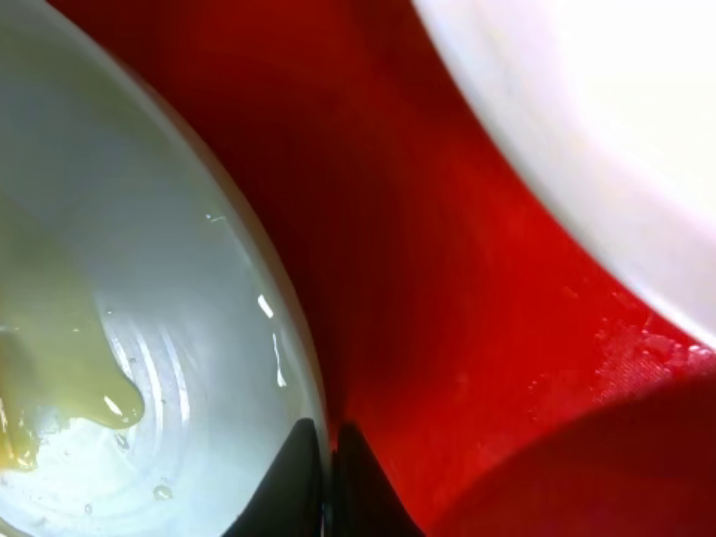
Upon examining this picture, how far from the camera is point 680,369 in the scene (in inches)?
3.23

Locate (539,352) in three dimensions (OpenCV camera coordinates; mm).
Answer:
(32, 15, 87)

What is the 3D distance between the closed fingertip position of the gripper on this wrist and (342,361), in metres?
0.02

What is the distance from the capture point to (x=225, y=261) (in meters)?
0.10

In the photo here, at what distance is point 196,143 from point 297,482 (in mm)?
63

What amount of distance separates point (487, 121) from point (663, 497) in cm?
7.4

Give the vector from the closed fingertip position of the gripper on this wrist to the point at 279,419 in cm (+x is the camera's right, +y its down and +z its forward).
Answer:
(-1.1, -0.1, 1.1)

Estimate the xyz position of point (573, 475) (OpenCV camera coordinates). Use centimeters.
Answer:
(4.0, 3.9, 9.3)

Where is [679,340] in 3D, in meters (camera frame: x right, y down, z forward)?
(0.051, 0.012, 0.081)

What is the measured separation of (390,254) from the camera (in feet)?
0.29

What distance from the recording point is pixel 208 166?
0.298ft

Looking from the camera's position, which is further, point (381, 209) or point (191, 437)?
point (191, 437)

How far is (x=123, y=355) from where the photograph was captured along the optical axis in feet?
0.36

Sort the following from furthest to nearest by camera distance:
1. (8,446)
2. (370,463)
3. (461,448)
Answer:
1. (8,446)
2. (461,448)
3. (370,463)

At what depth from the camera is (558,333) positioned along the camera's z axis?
8.5 centimetres

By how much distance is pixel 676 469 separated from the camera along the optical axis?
8.8 cm

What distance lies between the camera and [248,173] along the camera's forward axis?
8.9 centimetres

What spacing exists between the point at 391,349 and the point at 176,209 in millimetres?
51

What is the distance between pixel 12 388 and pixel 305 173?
10.2 cm

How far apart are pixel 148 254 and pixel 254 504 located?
0.199 feet

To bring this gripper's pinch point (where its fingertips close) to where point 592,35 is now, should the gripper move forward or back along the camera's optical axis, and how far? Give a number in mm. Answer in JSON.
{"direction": "back", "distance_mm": 38}

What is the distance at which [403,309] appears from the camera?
0.09m

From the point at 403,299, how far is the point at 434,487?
4.2cm

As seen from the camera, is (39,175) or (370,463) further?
(39,175)

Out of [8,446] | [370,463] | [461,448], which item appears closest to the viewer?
[370,463]

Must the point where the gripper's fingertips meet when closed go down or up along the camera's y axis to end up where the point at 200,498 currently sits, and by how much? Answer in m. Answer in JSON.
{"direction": "down", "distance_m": 0.023}

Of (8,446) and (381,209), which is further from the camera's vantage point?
(8,446)
